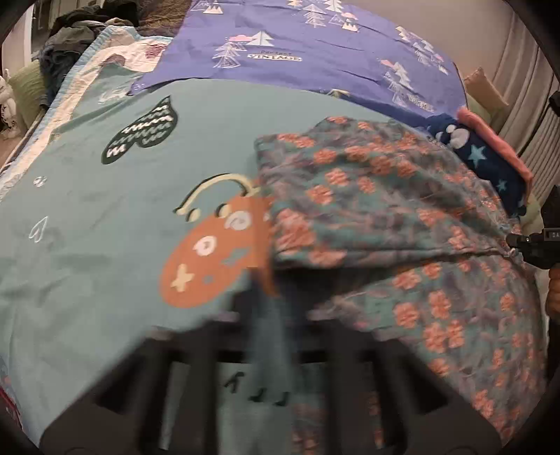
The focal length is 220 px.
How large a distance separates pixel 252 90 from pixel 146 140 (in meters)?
0.195

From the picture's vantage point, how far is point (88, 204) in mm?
204

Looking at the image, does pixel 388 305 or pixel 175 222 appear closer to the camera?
pixel 388 305

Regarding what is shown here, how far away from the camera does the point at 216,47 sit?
530 millimetres

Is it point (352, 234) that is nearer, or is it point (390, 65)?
point (352, 234)

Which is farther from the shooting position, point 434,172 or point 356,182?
point 434,172

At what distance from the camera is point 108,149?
268 mm

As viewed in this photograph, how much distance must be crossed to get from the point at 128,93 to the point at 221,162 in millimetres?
433

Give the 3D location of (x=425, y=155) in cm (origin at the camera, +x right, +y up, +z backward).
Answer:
(21.0, 9.0, -22.6)

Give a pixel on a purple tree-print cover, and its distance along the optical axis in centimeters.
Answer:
[298,63], 51.8 centimeters

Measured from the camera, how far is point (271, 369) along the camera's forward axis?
9.2 centimetres

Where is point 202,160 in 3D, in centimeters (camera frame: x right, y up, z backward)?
(-7.6, 6.7, -22.3)

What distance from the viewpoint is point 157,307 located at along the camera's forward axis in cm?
12.5

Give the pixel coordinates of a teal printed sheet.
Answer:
(104, 228)

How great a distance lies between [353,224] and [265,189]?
0.223 ft

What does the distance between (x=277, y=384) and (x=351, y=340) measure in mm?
56

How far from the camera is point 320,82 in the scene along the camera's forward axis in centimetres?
48.4

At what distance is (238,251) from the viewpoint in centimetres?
14.5

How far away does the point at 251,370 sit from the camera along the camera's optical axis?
0.093m
